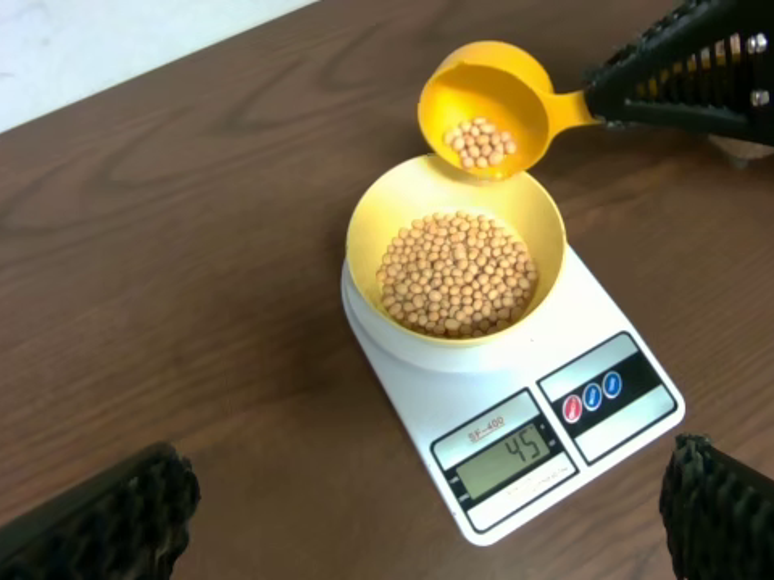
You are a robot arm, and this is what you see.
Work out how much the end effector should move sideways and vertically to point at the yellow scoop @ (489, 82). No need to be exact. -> Right: 27 mm, up: 53 mm.
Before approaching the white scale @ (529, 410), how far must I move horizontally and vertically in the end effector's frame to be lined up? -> Right: 58 mm, down: 126 mm.
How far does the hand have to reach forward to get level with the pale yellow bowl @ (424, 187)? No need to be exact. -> 246 mm.
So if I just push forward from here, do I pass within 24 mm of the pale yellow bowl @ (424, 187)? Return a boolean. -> True
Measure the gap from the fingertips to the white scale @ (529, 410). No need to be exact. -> 223 mm.
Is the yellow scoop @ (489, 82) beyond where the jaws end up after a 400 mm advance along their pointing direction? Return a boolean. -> False
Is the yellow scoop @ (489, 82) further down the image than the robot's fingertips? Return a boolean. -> False.
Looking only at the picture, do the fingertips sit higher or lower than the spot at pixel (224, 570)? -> Higher.
